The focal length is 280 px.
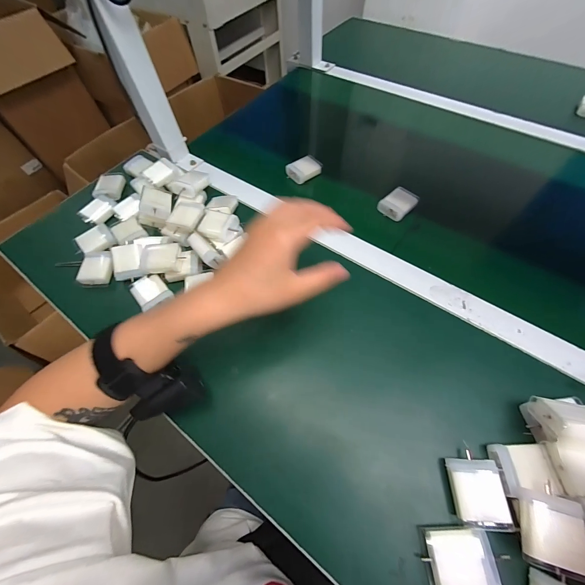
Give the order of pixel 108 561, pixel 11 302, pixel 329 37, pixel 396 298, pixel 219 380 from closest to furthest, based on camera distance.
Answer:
pixel 108 561 → pixel 219 380 → pixel 396 298 → pixel 329 37 → pixel 11 302

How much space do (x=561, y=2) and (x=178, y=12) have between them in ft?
5.335

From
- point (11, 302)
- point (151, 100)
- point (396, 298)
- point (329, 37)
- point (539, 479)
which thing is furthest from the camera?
point (11, 302)

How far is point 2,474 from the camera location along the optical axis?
0.180 m

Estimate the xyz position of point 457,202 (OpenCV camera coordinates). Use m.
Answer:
(0.813, -0.440, 1.365)

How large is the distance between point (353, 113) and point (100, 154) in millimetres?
1384

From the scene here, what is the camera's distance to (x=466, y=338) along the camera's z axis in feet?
1.137

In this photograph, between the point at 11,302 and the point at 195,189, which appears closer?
the point at 195,189

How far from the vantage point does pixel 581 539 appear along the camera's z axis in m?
0.217

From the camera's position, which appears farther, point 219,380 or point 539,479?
point 219,380

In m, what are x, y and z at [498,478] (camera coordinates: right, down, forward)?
(0.188, 0.169, 0.253)

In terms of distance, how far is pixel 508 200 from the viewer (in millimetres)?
1175

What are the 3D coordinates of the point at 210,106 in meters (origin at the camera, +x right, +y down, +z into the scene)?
(-0.319, -0.727, 1.084)

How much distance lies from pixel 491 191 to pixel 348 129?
0.919 meters

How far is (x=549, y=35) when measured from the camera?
116.5cm

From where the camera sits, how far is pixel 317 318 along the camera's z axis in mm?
409

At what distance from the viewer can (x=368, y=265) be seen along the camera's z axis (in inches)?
15.45

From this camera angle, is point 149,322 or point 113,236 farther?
point 113,236

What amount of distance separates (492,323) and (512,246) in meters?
1.127

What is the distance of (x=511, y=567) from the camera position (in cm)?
23.1

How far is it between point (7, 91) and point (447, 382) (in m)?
1.883

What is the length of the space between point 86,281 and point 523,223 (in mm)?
1465

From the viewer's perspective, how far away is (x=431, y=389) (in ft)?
1.148
